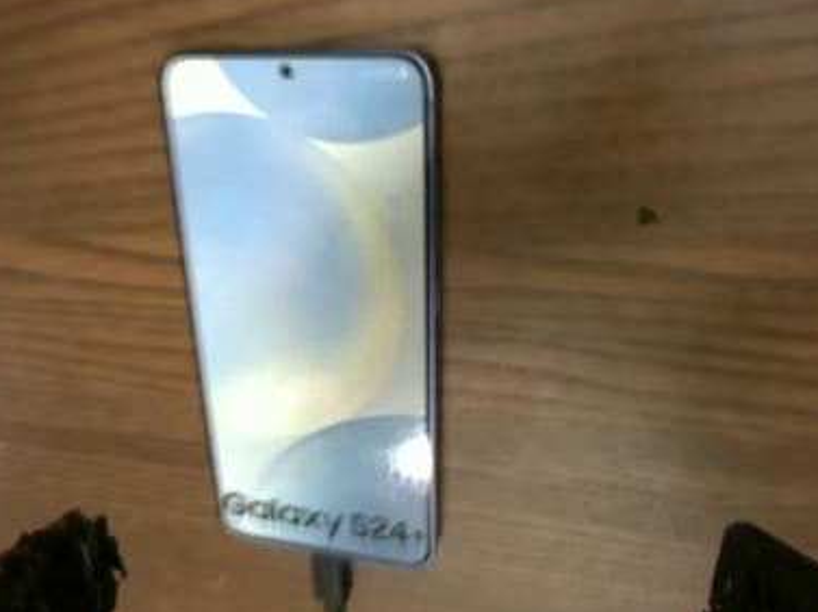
Operator: Report fingertip-to-phone located at column 300, row 126 range.
Robot: 4.8 inches
